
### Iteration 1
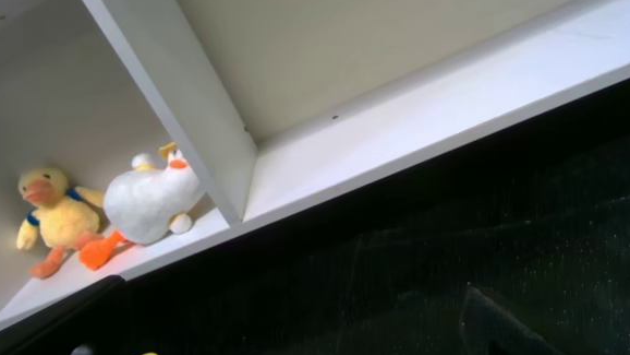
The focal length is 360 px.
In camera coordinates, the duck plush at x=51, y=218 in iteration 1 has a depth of 43.7cm.

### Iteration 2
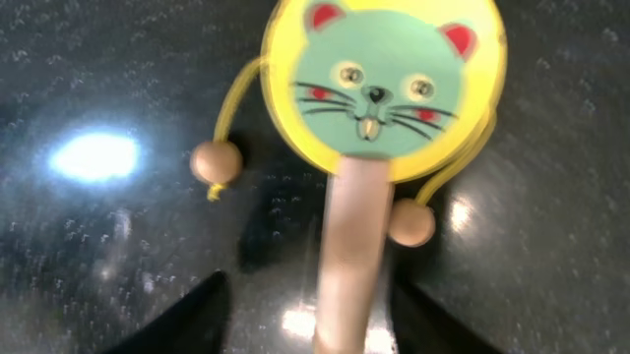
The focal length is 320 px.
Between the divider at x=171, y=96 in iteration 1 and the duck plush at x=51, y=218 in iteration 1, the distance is 28.1cm.

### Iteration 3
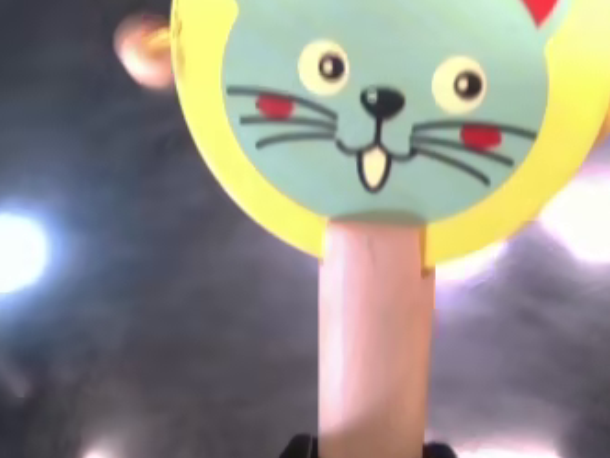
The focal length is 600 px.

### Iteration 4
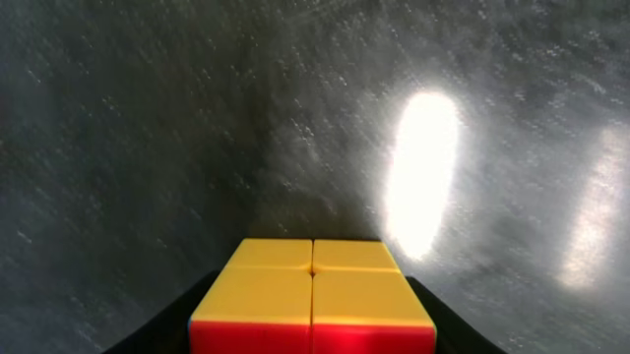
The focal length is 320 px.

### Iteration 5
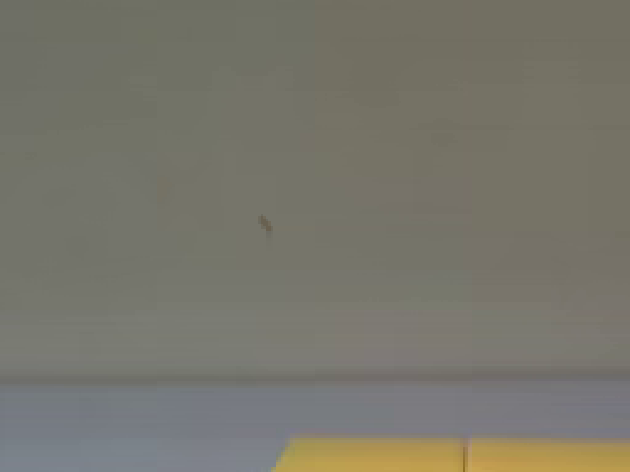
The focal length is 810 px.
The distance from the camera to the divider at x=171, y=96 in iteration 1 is 30.0cm.
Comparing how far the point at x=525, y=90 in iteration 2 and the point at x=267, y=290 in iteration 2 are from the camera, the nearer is the point at x=525, y=90 in iteration 2.
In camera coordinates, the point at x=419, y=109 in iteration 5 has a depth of 19.3cm.
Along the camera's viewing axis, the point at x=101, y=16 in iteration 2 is 8.7cm out.
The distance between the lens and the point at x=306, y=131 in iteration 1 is 47.1cm.
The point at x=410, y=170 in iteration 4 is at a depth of 10.8cm.
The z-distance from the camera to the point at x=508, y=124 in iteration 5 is 19.0cm.
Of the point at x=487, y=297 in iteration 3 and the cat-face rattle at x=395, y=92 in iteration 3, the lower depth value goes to the cat-face rattle at x=395, y=92 in iteration 3.
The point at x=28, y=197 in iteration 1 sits 43.0cm from the camera.
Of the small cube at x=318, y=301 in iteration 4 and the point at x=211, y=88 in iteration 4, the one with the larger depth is the point at x=211, y=88 in iteration 4.
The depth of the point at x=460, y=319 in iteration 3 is 20.9cm.
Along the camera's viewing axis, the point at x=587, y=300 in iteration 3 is 19.7cm out.
